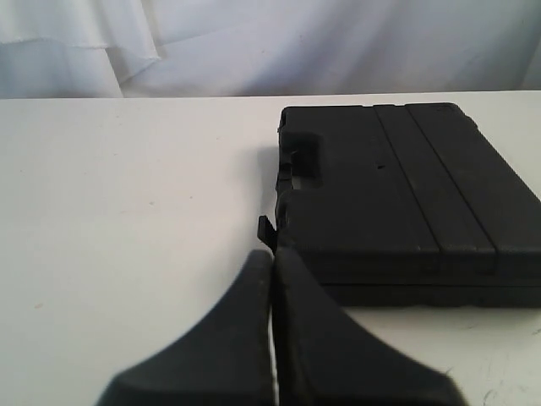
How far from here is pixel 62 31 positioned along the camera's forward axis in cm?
75.4

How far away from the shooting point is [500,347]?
29.3 centimetres

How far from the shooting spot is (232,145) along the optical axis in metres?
0.55

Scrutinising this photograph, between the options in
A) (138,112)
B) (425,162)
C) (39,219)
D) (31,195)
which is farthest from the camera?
(138,112)

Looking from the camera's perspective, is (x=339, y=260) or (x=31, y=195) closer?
(x=339, y=260)

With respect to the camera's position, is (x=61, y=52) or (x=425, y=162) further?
(x=61, y=52)

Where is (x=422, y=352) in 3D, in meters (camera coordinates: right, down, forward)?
(0.106, 0.117, 0.291)

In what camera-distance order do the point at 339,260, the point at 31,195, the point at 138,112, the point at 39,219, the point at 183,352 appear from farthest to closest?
the point at 138,112, the point at 31,195, the point at 39,219, the point at 339,260, the point at 183,352

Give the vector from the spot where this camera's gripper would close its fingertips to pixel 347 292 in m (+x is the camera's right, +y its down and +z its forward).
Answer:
(0.057, 0.049, 0.194)

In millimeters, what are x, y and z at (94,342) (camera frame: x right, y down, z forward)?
(-129, 116, 310)

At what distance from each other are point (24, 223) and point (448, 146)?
437 millimetres

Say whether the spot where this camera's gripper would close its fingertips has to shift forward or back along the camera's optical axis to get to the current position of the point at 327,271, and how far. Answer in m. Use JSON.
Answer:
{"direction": "forward", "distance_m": 0.182}

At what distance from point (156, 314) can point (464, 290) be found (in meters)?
0.23

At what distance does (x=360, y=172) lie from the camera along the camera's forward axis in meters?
0.38

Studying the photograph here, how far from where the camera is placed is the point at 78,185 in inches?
19.20

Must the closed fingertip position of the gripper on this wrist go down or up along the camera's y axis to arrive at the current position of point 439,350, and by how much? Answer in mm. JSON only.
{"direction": "down", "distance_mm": 84}

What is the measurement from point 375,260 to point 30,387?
25.0 centimetres

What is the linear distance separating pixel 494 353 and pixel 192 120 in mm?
480

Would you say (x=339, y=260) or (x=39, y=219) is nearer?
(x=339, y=260)

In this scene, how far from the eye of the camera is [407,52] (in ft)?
2.72

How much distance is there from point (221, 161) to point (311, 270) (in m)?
0.25

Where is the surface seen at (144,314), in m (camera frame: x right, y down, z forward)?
(-0.098, 0.102, 0.329)

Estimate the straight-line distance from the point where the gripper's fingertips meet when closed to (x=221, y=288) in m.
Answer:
0.24

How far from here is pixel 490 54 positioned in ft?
2.67

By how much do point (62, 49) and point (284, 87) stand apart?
0.42 meters

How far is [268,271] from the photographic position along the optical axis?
0.10 metres

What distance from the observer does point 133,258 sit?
382 mm
